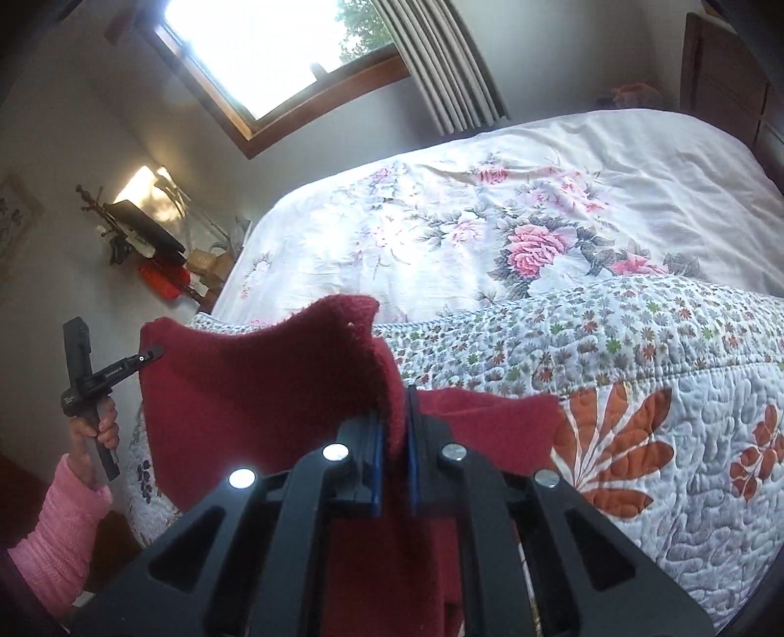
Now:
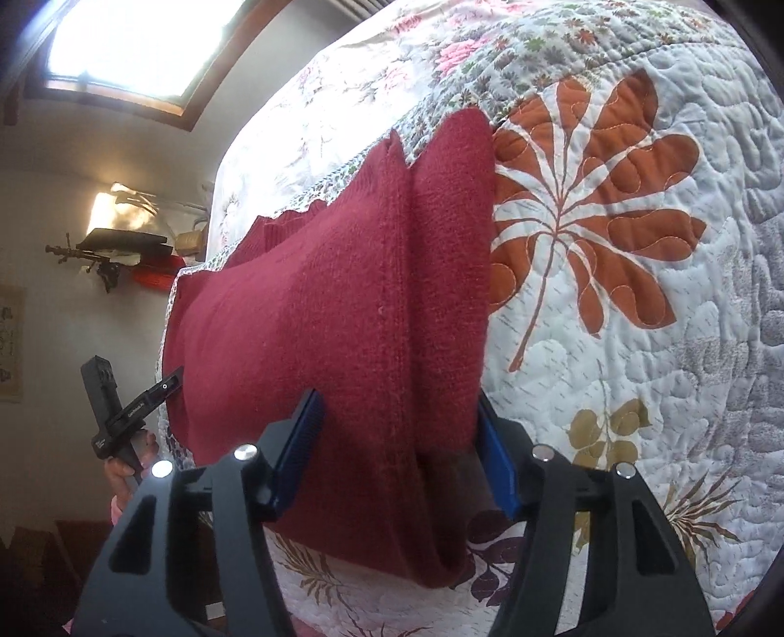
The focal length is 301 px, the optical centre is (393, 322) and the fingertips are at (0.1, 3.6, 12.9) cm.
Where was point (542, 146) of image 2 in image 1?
[582, 445]
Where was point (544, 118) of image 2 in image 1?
[593, 421]
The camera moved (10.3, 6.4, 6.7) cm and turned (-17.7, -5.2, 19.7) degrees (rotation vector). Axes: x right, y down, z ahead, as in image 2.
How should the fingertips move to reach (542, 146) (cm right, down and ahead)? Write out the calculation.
In image 1: (582, 445)
Lens distortion: too large to triangulate
Estimated depth ≈ 11.1 cm
Right of the camera ≈ 7.0 cm
Down from the camera ≈ -8.3 cm
From the fingertips = (right, down, depth) - fingertips = (7.0, -8.3, 11.1) - (0.1, 3.6, 12.9) = (6.9, -11.9, -1.8) cm
Between the fingers? no
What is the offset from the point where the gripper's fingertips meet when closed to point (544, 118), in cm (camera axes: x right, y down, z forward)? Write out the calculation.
In image 1: (593, 421)
Lens distortion: too large to triangulate
Estimated depth ≈ 11.2 cm
Right of the camera ≈ 7.6 cm
Down from the camera ≈ -10.3 cm
From the fingertips = (right, down, depth) - fingertips = (7.6, -10.3, 11.2) - (0.1, 3.6, 12.9) = (7.5, -13.9, -1.7) cm
Between the fingers? no
